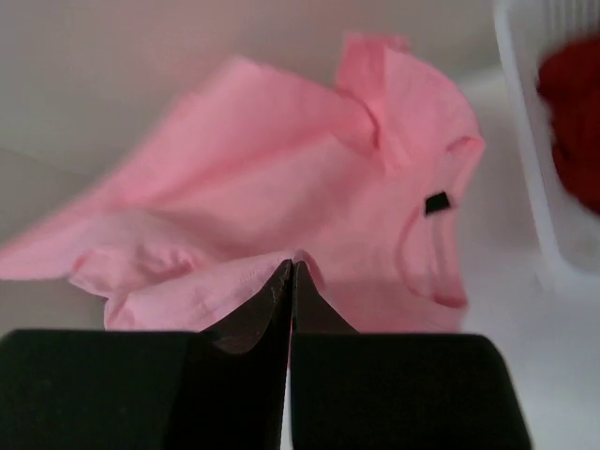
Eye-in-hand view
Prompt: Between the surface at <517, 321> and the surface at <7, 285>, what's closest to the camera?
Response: the surface at <517, 321>

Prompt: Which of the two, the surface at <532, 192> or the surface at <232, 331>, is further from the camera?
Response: the surface at <532, 192>

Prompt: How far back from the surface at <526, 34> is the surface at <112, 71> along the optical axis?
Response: approximately 11.2 cm

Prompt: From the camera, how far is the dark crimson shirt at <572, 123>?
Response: approximately 37.1 cm

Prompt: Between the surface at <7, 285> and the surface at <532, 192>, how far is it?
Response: approximately 88.5 cm

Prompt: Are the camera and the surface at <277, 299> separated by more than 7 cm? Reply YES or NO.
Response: YES

